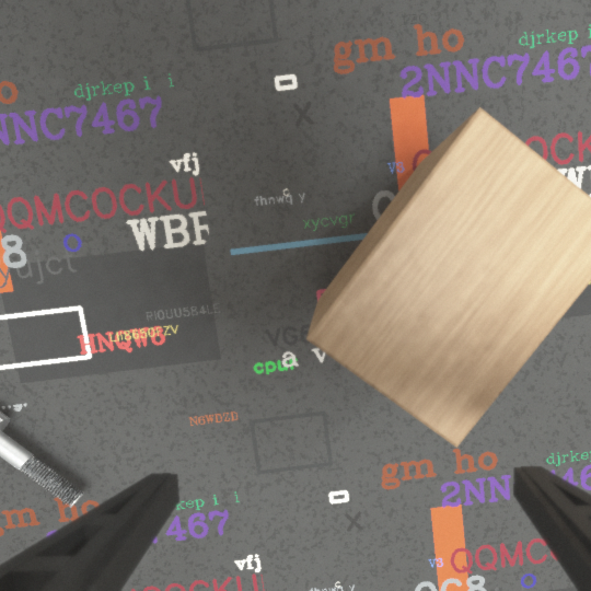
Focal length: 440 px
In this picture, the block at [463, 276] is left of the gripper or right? Right, judging by the image.
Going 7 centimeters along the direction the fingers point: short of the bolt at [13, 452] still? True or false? True.
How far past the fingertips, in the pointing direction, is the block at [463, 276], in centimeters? 3.1 centimeters forward.
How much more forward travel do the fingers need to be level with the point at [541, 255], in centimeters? 3.1 centimeters along the approach axis.
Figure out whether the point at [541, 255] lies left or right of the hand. Right, no doubt.
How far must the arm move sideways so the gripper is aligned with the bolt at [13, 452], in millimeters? 147 millimeters left or so.
